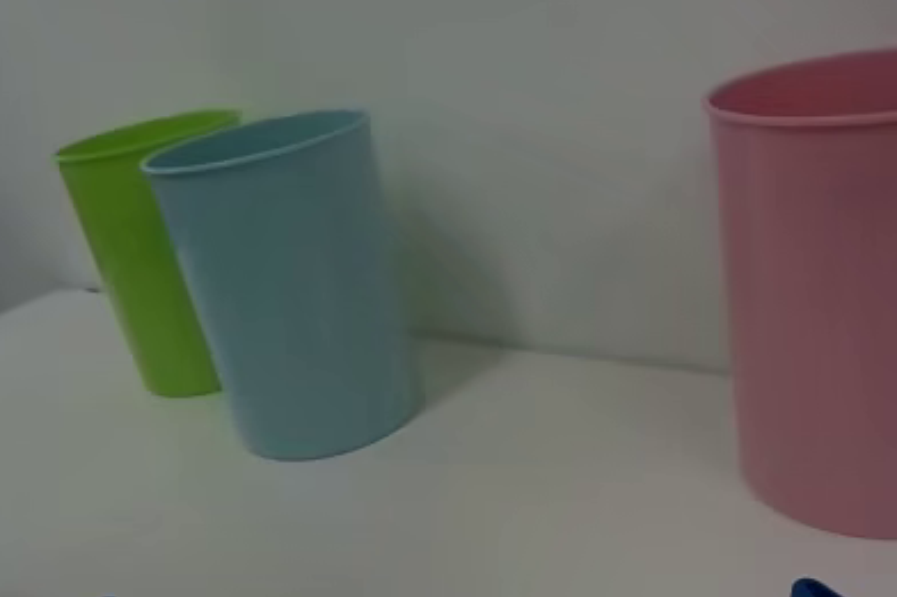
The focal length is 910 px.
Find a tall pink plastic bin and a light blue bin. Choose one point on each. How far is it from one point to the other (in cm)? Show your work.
Tall pink plastic bin: pixel (868, 245), depth ≈ 37.1 cm
Light blue bin: pixel (289, 266), depth ≈ 55.9 cm
Offset across the image ≈ 27.3 cm
Depth offset = 55.9 - 37.1 = 18.8 cm
Total distance = sqrt(offset across the image^2 + depth offset^2) = sqrt(27.3^2 + 18.8^2) = 33.1 cm
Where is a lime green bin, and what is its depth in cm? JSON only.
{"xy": [120, 220], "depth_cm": 69.7}
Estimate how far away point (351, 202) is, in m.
0.570
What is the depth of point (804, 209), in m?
0.377
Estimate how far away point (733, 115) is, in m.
0.411
